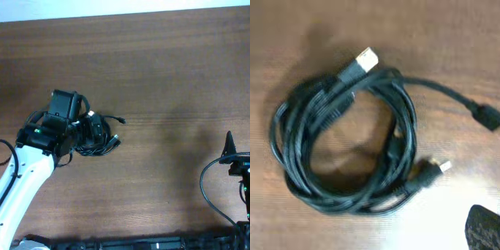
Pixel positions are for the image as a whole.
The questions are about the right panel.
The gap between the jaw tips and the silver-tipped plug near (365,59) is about 13.8 centimetres.
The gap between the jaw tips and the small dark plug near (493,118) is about 18.2 centimetres.
